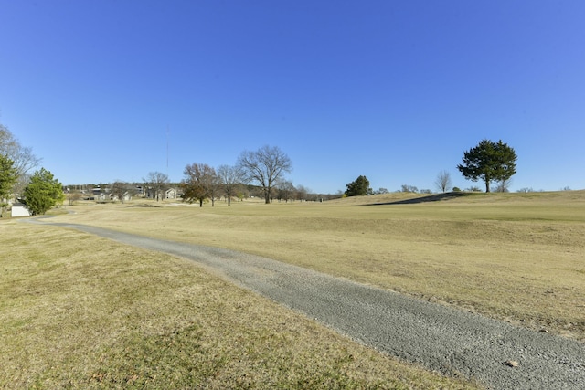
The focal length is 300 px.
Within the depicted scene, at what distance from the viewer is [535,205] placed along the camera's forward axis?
32594 mm

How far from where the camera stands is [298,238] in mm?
16781

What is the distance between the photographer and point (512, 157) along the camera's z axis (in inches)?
2240

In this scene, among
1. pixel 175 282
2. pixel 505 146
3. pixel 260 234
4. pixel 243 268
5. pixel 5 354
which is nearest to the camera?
pixel 5 354

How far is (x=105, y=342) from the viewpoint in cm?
427

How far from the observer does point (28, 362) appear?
147 inches

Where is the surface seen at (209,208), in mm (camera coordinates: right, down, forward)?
(-12637, 2095, 46219)

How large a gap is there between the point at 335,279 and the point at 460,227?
42.4ft

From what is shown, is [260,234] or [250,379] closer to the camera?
[250,379]

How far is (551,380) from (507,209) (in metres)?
27.8

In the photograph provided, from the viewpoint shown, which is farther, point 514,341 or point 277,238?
point 277,238

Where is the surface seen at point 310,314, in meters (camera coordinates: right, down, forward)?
(0.32, 2.13, 5.39)

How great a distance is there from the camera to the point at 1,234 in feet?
63.5

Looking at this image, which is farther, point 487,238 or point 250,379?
point 487,238

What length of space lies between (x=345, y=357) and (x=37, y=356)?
3.92 m

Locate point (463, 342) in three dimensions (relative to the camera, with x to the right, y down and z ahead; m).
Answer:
(2.42, 2.08, 4.27)

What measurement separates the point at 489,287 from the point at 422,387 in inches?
195

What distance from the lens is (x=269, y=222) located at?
83.1 feet

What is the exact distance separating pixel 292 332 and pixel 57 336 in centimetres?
346

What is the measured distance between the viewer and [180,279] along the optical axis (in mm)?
7430

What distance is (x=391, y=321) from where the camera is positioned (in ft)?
16.4

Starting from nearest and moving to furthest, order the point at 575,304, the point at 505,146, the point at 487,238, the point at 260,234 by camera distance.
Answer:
the point at 575,304, the point at 487,238, the point at 260,234, the point at 505,146

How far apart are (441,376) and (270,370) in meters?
1.92
